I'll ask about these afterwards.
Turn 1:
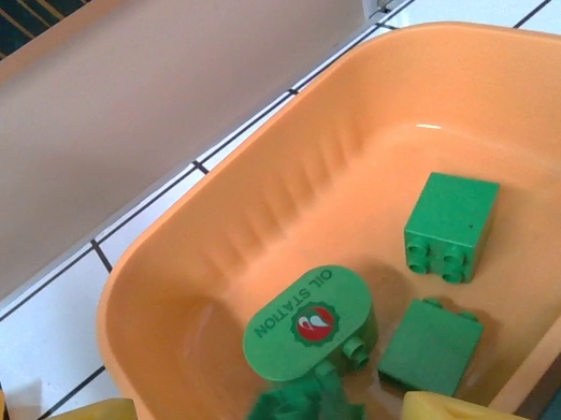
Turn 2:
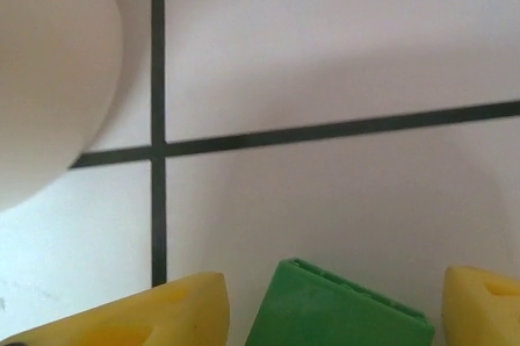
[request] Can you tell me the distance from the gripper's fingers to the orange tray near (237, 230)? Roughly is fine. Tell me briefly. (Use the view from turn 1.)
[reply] Approximately 16 cm.
